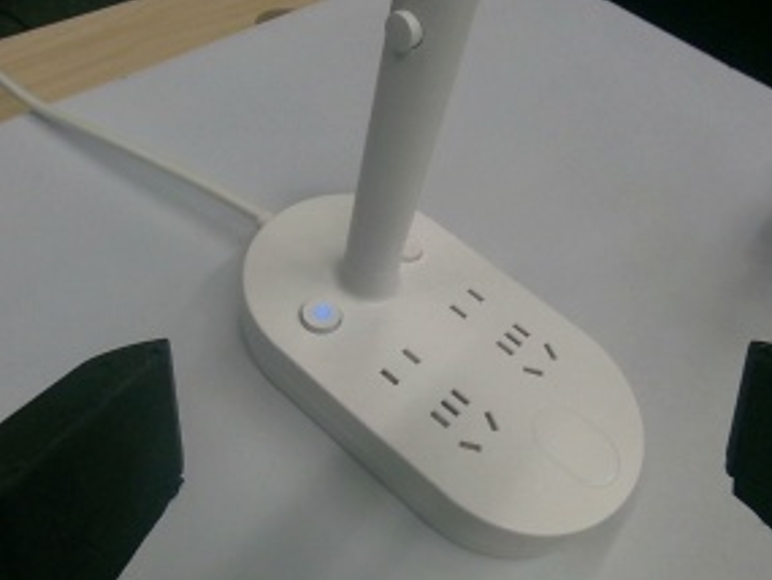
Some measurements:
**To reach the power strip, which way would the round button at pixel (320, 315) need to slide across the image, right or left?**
right

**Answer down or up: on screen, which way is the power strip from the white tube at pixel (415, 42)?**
down

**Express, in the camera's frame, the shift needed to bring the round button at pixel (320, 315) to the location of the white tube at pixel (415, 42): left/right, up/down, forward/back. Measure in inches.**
right 1.3, then up 2.7, then back 3.0

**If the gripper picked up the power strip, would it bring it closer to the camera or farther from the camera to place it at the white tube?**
closer

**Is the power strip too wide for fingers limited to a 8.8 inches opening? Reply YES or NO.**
NO

